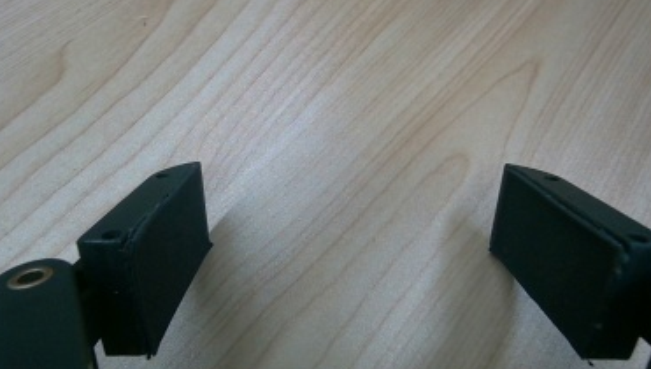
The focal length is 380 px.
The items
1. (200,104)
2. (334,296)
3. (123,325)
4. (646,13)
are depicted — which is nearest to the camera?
(123,325)

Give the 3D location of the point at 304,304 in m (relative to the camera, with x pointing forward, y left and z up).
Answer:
(0.097, 0.005, -0.031)

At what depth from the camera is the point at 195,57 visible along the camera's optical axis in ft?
0.432

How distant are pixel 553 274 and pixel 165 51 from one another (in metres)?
0.133

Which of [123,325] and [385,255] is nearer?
[123,325]

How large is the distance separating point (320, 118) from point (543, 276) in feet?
0.246

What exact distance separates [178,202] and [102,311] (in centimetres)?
2.4

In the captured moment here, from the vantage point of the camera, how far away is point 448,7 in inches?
5.67

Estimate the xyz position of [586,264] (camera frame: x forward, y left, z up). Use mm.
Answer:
(66, -45, -14)

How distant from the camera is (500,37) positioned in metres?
0.138

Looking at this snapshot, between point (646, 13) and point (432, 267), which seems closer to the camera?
point (432, 267)

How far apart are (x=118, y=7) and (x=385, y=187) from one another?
0.122m

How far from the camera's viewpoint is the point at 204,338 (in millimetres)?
93

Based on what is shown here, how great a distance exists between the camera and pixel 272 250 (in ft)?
0.338

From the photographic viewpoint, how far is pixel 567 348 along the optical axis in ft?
0.305

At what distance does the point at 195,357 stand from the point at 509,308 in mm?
79

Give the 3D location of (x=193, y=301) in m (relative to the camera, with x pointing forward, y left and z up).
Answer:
(0.097, 0.034, -0.030)

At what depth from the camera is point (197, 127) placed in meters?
0.119

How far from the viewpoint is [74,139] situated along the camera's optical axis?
0.383ft

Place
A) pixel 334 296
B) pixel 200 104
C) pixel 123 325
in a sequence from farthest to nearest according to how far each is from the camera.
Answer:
pixel 200 104 > pixel 334 296 > pixel 123 325

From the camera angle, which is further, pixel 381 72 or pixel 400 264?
pixel 381 72

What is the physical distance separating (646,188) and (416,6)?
96 mm

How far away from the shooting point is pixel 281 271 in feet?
0.330
